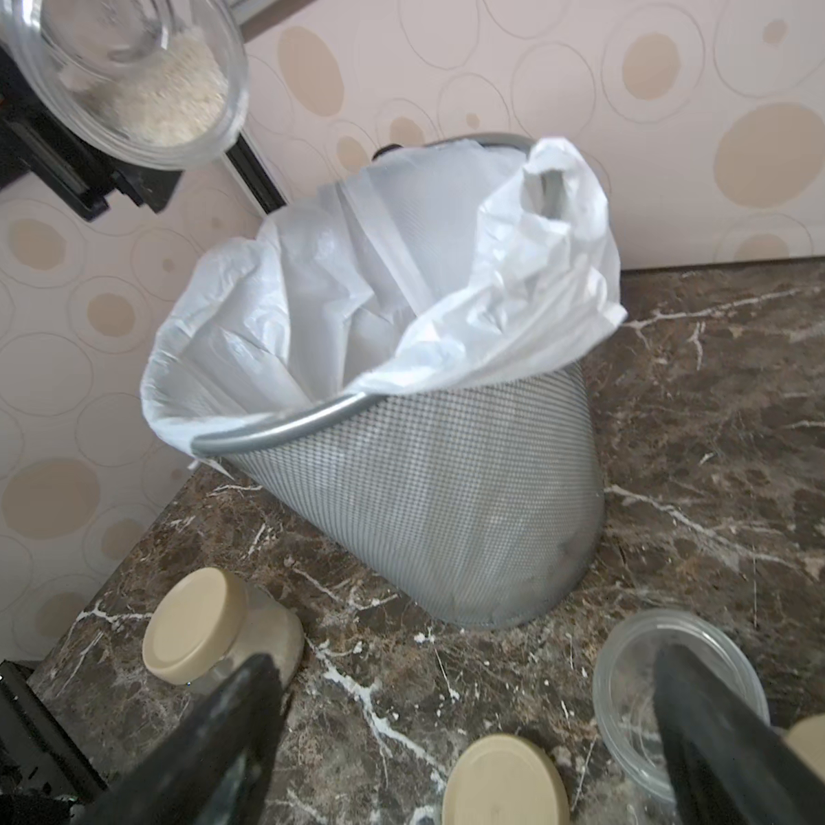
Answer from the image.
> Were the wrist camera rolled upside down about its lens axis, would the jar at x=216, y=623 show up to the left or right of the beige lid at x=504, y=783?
right
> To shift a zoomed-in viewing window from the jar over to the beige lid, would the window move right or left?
right
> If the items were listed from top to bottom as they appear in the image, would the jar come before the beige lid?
yes
